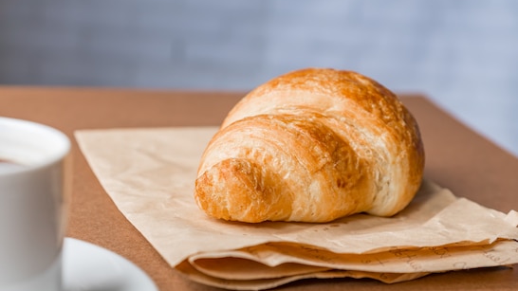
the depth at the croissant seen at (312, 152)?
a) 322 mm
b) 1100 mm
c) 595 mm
c
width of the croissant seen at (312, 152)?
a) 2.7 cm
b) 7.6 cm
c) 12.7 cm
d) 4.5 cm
b
